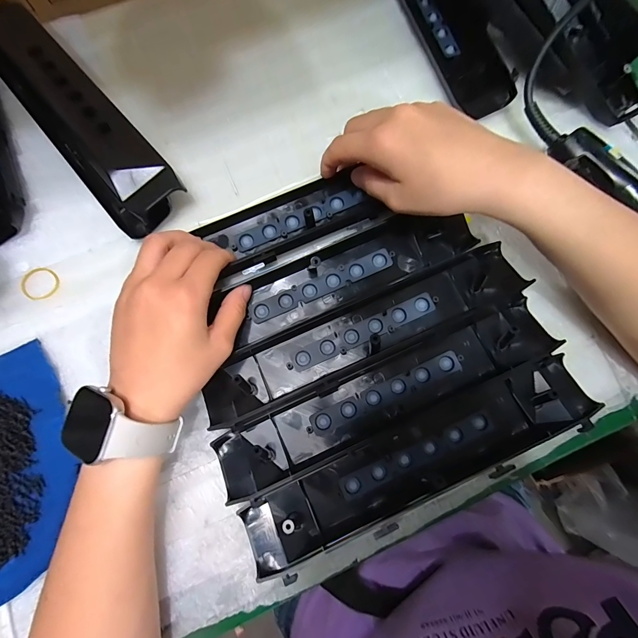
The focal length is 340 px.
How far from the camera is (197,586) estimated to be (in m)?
0.247

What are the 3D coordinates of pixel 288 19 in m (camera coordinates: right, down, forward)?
(-0.031, -0.314, 0.355)

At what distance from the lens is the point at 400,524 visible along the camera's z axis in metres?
0.258

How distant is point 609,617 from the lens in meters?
0.197

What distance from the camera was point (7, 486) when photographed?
25.6 centimetres

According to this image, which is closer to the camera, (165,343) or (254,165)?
(165,343)

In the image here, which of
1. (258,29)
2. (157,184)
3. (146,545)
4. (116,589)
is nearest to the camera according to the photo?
(116,589)

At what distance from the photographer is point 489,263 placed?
294 millimetres

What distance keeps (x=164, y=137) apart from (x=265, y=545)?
0.365 m

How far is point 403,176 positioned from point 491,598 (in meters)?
0.302

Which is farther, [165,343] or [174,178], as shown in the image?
[174,178]

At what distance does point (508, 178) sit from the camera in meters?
0.212

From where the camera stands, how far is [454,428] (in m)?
0.265

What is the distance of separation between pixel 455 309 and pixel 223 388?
203 mm

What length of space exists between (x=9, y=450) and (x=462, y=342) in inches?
14.31

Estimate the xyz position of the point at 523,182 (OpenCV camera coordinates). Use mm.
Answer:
(127, -85, 211)

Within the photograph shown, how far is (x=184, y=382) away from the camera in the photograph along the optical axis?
22.2 centimetres

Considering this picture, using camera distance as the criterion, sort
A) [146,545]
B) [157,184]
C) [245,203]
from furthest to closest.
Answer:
[245,203], [157,184], [146,545]

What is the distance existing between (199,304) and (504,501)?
0.415m

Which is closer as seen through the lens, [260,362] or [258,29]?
[260,362]

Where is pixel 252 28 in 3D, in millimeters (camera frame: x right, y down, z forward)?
(-69, -301, 353)

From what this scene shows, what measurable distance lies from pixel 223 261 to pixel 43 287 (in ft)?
0.563

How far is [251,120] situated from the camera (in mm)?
335
